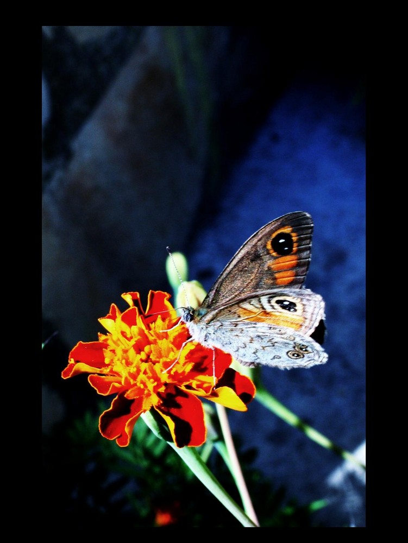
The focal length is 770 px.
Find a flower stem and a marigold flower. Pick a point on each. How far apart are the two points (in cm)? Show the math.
Flower stem: pixel (235, 464), depth ~ 19.1 cm
Marigold flower: pixel (156, 372), depth ~ 18.8 cm
Gap in the image plane ~ 3.0 cm
Depth gap = 19.1 - 18.8 = 0.3 cm
Distance = sqrt(gap in the image plane**2 + depth gap**2) = sqrt(3.0**2 + 0.3**2) = 3.0 cm
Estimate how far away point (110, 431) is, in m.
0.181
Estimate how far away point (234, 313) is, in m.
0.198
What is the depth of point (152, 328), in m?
0.198
